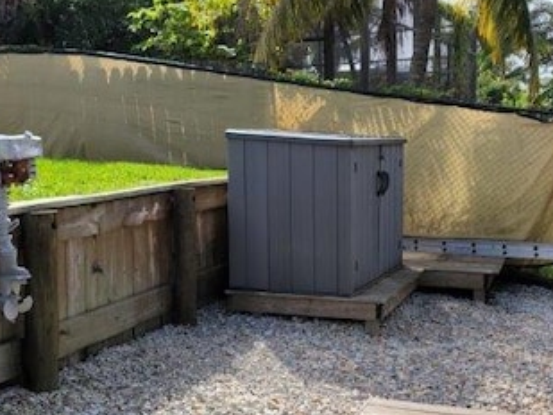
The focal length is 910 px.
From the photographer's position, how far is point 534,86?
37.3 ft

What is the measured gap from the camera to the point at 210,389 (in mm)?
4562

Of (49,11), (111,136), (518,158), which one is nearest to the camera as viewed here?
(518,158)

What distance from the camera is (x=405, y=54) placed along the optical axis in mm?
20689

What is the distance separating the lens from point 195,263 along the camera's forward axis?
589 centimetres

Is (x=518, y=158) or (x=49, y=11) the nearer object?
(x=518, y=158)

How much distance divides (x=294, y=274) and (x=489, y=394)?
1.74 m

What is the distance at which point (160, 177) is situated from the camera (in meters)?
6.77

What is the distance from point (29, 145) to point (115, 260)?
1.41 m

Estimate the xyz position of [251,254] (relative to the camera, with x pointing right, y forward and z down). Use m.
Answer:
(-0.17, 6.28, 0.33)

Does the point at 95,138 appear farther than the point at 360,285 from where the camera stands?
Yes

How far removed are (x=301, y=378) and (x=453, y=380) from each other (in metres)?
0.85

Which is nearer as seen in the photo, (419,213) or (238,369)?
(238,369)

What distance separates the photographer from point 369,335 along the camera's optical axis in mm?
5854

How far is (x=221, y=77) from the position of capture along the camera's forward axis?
8.79m

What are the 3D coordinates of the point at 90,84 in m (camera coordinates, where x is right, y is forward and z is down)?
(-1.98, 9.65, -1.31)

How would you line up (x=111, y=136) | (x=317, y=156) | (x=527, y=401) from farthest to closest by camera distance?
(x=111, y=136) → (x=317, y=156) → (x=527, y=401)

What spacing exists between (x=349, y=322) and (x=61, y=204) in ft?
7.70

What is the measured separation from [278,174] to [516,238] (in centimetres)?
265

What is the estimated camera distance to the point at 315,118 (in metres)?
8.33

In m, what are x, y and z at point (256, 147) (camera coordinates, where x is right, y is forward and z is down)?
(-0.13, 6.15, -0.40)

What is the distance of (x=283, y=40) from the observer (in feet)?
36.2

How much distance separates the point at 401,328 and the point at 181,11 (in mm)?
9231
